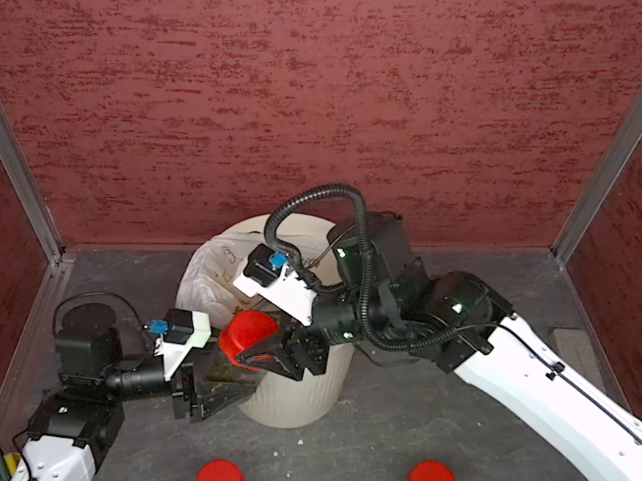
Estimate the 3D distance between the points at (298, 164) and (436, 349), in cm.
71.1
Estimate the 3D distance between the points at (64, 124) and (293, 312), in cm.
73.5
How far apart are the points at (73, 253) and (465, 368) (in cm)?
103.7
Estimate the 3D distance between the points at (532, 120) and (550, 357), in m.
0.72
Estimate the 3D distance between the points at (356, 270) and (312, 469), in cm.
51.8
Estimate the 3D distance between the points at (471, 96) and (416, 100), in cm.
9.8
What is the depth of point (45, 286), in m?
1.23
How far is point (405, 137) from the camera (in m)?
1.03
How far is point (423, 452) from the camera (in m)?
0.93
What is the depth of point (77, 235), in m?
1.26
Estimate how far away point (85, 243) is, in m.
1.27
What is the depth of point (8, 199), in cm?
108.8
